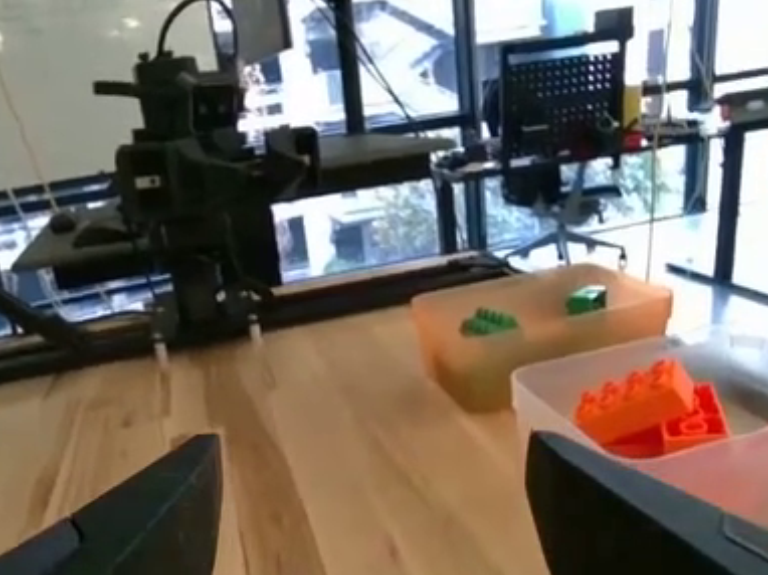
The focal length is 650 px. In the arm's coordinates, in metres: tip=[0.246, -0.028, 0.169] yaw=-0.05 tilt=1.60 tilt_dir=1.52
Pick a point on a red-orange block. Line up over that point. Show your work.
Red-orange block: pixel (694, 429)
Going straight down, the gripper lands: below the picture
Error right in the picture ≈ 0.184 m
Error up in the picture ≈ 0.229 m
Picture right, in the arm's axes = (cos(yaw), sin(yaw)) = (cos(-0.05), sin(-0.05)) = (0.999, -0.050)
Picture up, in the arm's axes = (-sin(yaw), cos(yaw)) = (0.050, 0.999)
Move = error right × picture right + error up × picture up = 0.184 × (0.999, -0.050) + 0.229 × (0.050, 0.999) = (0.195, 0.220) m
Goal = tip + move = (0.246, -0.028) + (0.195, 0.220) = (0.441, 0.192) m
Distance to move = √(0.195² + 0.220²) = 0.294 m
Lined up to begin with (within 0.02 m)? 0.294 ≥ 0.02, so no
